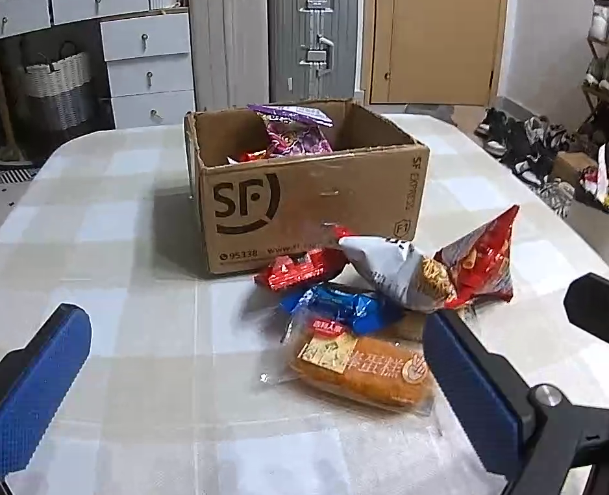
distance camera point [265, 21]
1542 mm
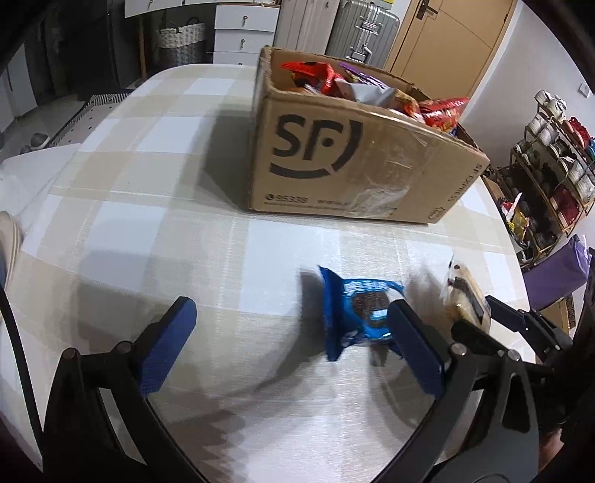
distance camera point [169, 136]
256 mm
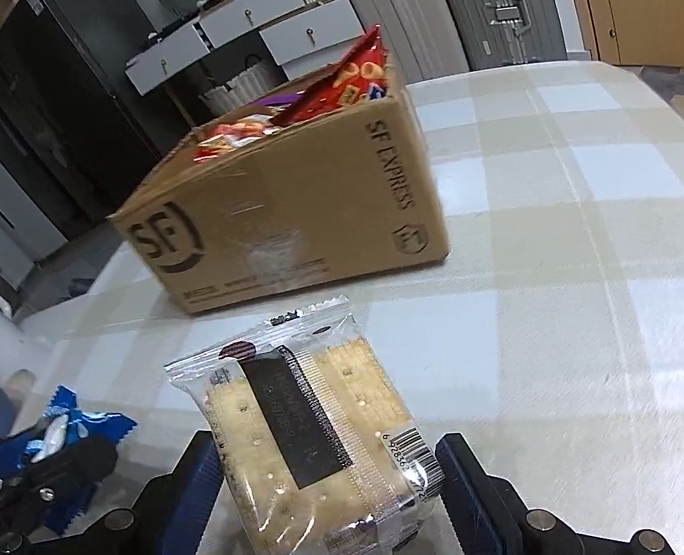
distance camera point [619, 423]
147 mm
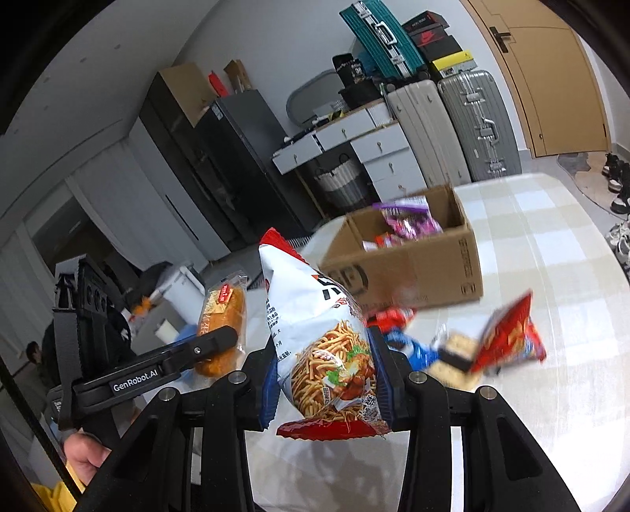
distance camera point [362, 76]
1215 mm
